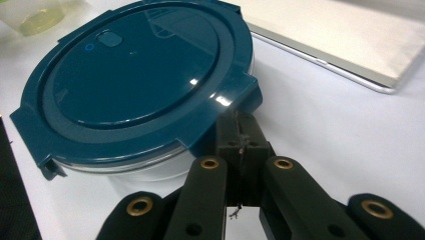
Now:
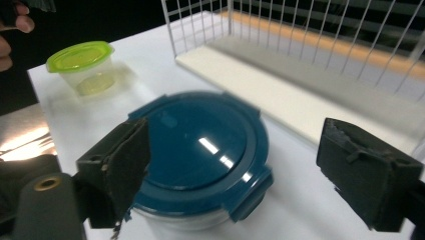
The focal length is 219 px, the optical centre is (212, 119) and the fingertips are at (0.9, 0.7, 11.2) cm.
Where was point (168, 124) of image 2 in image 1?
[109, 42]
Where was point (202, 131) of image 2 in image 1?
[156, 44]
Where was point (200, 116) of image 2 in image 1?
[154, 26]
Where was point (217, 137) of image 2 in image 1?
[176, 49]
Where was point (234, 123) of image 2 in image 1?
[201, 29]
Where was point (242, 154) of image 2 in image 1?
[212, 65]
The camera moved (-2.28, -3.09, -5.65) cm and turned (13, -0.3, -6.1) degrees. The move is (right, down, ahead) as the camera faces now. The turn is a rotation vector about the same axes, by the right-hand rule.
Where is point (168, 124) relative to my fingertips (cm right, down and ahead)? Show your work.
In image 1: (109, 42)
Lens distortion: small
Without the rotation = (109, 42) rotated by (-13, 0.3, 6.1) degrees = (122, 85)
Disparity in x = 122 − 168 = -46 px
Pixels from centre = 122 − 212 = -90 px
Depth = (focal length × move right − pixels from centre × move ahead) ÷ disparity = (219 × (-2.28) − (-90) × (-5.65)) ÷ (-46) = (-499.32 − 508.5) ÷ (-46) = -1007.82 ÷ (-46) = 21.9 cm
Right of the camera = (x − centre x) × depth ÷ focal length = (168 − 212) × 21.9 ÷ 219 = -4.4 cm
Down from the camera = (y − centre y) × depth ÷ focal length = (124 − 119) × 21.9 ÷ 219 = 0.5 cm
Offset = (right, down, depth) − fingertips = (-4.4, 0.5, 21.9) − (0.9, 0.7, 11.2) = (-5.3, -0.2, 10.7) cm
Is that point where the fingertips would close? no
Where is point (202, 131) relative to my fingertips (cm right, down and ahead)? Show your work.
In image 1: (156, 44)
Lens distortion: small
Without the rotation = (156, 44) rotated by (-13, 0.3, 6.1) degrees = (165, 91)
Disparity in y = 91 − 131 = -40 px
Pixels from centre = 91 − 119 = -28 px
Depth = (focal length × move down − pixels from centre × move ahead) ÷ disparity = (219 × (-3.09) − (-28) × (-5.65)) ÷ (-40) = (-676.71 − 158.2) ÷ (-40) = -834.91 ÷ (-40) = 20.9 cm
Right of the camera = (x − centre x) × depth ÷ focal length = (202 − 212) × 20.9 ÷ 219 = -1.0 cm
Down from the camera = (y − centre y) × depth ÷ focal length = (131 − 119) × 20.9 ÷ 219 = 1.1 cm
Offset = (right, down, depth) − fingertips = (-1.0, 1.1, 20.9) − (0.9, 0.7, 11.2) = (-1.9, 0.4, 9.7) cm
Is that point where the fingertips would close? no
